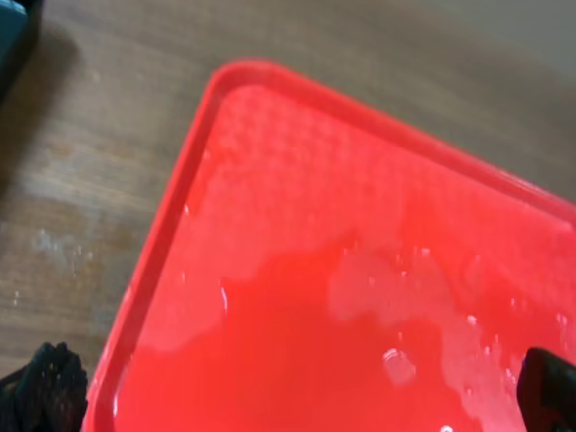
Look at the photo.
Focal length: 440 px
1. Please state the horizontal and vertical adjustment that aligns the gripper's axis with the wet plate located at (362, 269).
right: 4.2 centimetres, down: 9.1 centimetres
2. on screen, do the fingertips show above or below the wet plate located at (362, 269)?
below
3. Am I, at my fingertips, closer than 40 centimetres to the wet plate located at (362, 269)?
yes
